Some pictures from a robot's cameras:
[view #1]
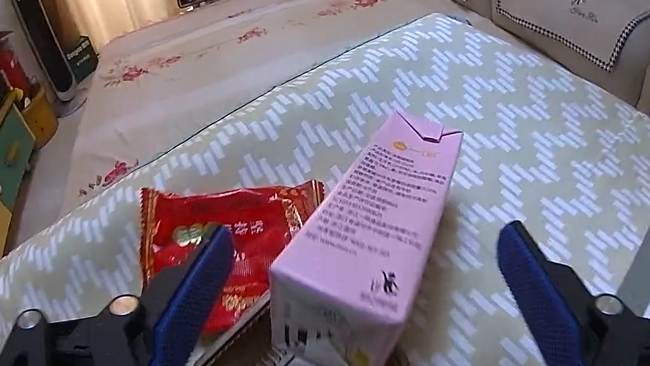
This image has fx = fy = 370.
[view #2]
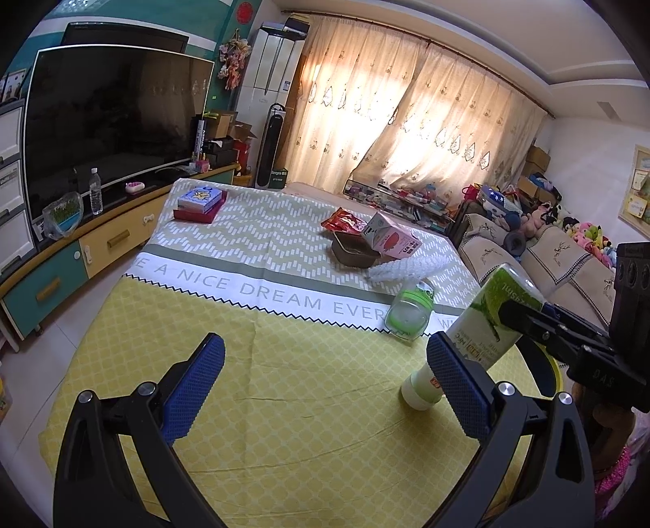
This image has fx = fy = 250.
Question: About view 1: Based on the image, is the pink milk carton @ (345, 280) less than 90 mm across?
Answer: yep

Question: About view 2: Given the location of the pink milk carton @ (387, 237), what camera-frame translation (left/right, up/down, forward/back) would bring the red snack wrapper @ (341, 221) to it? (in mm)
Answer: right 61 mm / down 41 mm / back 88 mm

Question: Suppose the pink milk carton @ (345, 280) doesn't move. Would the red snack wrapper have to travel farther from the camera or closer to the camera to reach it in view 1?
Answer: closer

